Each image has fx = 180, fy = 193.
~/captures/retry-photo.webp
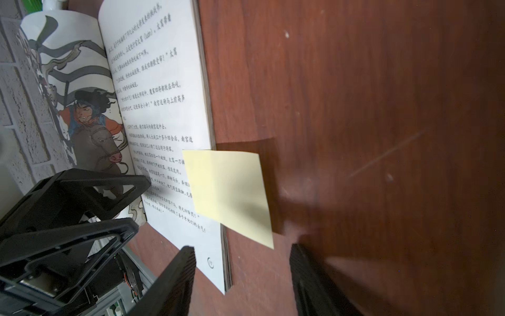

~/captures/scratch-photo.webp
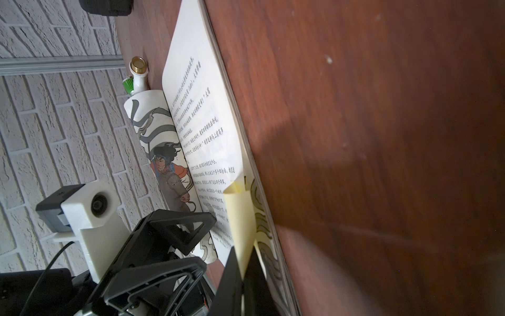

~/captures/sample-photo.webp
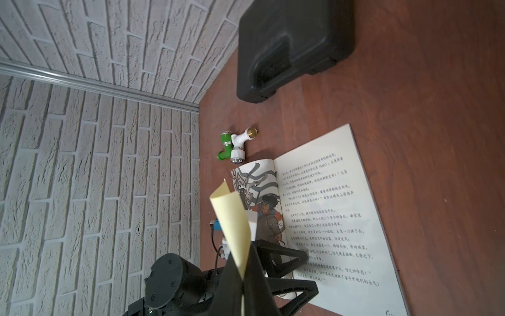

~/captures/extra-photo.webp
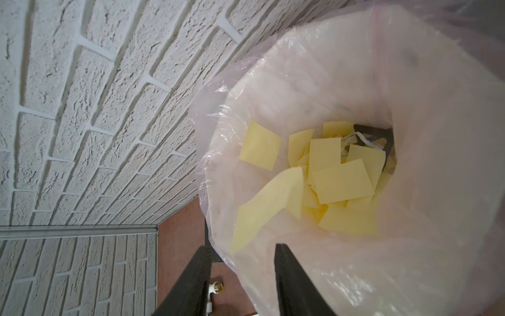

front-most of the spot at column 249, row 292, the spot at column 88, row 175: The spot at column 249, row 292.
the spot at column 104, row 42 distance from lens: 0.257 m.
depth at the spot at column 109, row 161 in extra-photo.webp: 0.465 m.
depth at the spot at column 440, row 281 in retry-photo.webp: 0.060 m.
